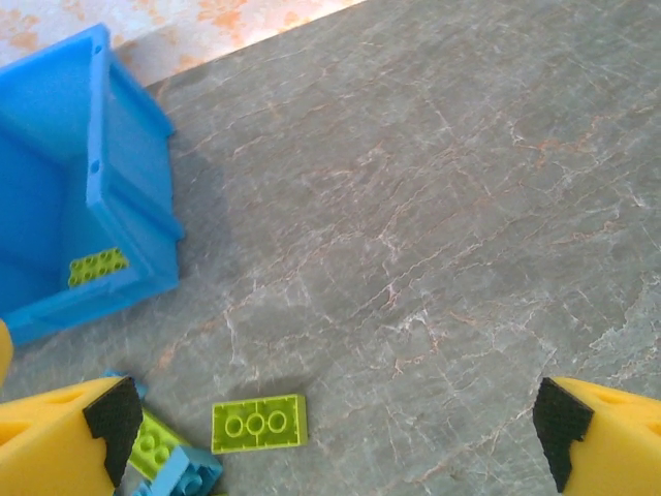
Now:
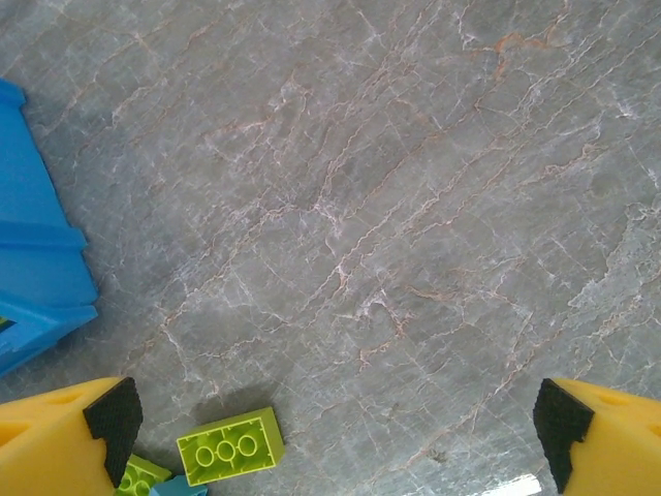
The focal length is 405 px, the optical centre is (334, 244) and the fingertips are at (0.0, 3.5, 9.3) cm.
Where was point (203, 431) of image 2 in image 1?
[240, 401]
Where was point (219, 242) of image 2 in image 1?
[293, 252]
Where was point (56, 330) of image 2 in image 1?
[147, 282]
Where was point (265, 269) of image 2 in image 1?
[327, 278]
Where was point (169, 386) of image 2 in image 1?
[214, 366]
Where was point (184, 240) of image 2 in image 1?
[264, 246]
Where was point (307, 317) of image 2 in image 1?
[354, 323]
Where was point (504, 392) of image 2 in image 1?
[525, 418]
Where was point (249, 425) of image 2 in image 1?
[284, 402]
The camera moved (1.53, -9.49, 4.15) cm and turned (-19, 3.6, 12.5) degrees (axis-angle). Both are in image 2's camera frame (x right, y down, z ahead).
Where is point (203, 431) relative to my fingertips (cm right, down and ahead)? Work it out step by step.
Same point in image 1: (240, 401)
Lens distortion: small
Without the rotation = (240, 401) rotated by (19, -3.6, -12.5) degrees = (241, 279)
Disparity in y = 279 - 431 = -152 px
Pixels from centre = 279 - 244 = 35 px
Depth = (focal length · move down - pixels from centre · move ahead) / disparity = (405 · (-9.49) - 35 · 4.15) / (-152) = (-3843.45 - 145.25) / (-152) = -3988.7 / (-152) = 26.2 cm
Right of the camera = (x - centre x) · depth / focal length = (203 - 334) · 26.2 / 405 = -8.5 cm
Down from the camera = (y - centre y) · depth / focal length = (431 - 244) · 26.2 / 405 = 12.1 cm
Offset = (right, down, depth) - fingertips = (-8.5, 12.1, 26.2) - (0.0, 3.5, 9.3) = (-8.5, 8.6, 16.9) cm
Would the fingertips close on that exact spot? no
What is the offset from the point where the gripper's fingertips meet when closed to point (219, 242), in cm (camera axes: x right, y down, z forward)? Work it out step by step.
Same point in image 1: (293, 252)
Lens distortion: small
Without the rotation = (293, 252) rotated by (19, -3.6, -12.5) degrees = (252, 126)
Disparity in y = 126 - 242 = -116 px
Pixels from centre = 126 - 244 = -118 px
Depth = (focal length · move down - pixels from centre · move ahead) / disparity = (405 · (-9.49) - (-118) · 4.15) / (-116) = (-3843.45 - (-489.7)) / (-116) = -3353.75 / (-116) = 28.9 cm
Right of the camera = (x - centre x) · depth / focal length = (219 - 334) · 28.9 / 405 = -8.2 cm
Down from the camera = (y - centre y) · depth / focal length = (242 - 244) · 28.9 / 405 = -0.1 cm
Offset = (right, down, depth) - fingertips = (-8.2, -0.1, 28.9) - (0.0, 3.5, 9.3) = (-8.2, -3.6, 19.6) cm
Would the fingertips close on that exact spot? no
